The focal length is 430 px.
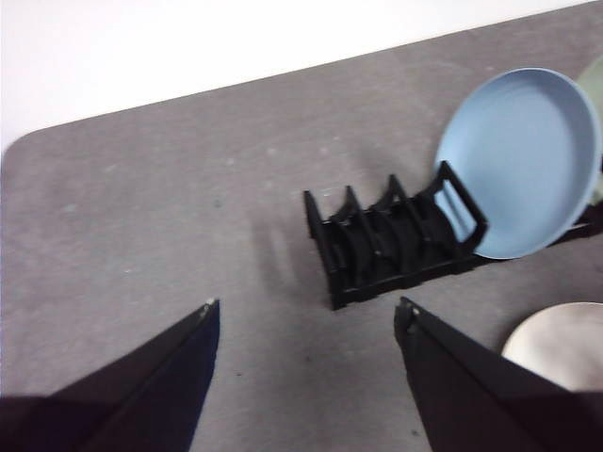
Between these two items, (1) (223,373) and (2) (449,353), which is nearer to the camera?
(2) (449,353)

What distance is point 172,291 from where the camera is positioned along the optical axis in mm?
527

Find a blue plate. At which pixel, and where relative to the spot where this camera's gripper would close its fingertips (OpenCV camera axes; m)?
[518,155], offset (0.229, -0.104, 0.337)

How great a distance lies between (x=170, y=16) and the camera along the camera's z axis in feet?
2.25

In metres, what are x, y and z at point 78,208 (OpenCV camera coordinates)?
(-0.339, -0.027, 0.633)

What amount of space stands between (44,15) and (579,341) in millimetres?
819

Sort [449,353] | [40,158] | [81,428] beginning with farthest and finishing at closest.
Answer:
[40,158], [449,353], [81,428]

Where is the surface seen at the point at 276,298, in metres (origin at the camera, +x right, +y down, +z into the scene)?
(-0.038, 0.085, 0.507)

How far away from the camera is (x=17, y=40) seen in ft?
2.14

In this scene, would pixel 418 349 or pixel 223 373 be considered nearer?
pixel 418 349

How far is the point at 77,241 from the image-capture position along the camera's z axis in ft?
1.94

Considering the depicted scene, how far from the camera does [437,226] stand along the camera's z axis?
52.2 cm

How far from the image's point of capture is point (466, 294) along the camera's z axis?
48.7 centimetres

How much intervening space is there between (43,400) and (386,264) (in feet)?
1.52

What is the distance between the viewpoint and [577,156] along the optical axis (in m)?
0.41

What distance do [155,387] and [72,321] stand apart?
1.635 feet

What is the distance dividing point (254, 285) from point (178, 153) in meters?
0.29

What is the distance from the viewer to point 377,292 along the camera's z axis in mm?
491
